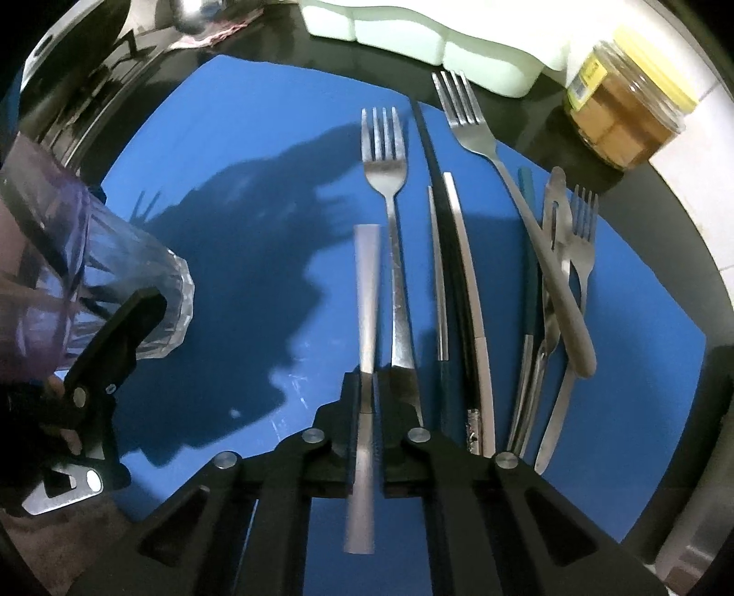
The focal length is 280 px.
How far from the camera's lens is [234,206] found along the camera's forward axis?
0.466 ft

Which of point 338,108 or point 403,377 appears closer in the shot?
point 403,377

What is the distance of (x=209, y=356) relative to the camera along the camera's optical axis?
0.133m

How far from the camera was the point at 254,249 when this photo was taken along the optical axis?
0.138 m

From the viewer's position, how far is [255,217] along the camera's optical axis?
14.0cm

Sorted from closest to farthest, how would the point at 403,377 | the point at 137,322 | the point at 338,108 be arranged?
the point at 137,322, the point at 403,377, the point at 338,108

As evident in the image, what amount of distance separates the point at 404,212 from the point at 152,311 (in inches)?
4.83

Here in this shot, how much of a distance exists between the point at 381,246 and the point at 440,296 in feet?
0.121

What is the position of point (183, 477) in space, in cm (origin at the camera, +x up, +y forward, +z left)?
(-10.8, 12.5, 11.7)

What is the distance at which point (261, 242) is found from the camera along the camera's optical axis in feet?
0.454

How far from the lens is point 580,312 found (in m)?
0.119

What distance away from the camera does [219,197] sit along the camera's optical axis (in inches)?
5.65

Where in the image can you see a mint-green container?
(436, 36)

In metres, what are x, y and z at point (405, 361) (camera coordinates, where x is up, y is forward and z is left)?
(-0.025, 0.127, -0.017)

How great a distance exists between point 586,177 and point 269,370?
0.238 metres

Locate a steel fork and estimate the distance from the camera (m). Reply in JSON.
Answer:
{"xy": [390, 184], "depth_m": 0.137}

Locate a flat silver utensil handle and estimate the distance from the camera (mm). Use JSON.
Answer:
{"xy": [368, 283], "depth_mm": 133}

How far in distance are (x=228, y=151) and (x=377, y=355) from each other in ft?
0.517

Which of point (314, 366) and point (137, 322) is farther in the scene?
point (314, 366)

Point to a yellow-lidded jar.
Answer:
[629, 115]

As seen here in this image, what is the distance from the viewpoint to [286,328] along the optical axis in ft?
0.435

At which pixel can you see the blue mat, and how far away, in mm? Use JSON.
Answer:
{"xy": [228, 160], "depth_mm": 147}
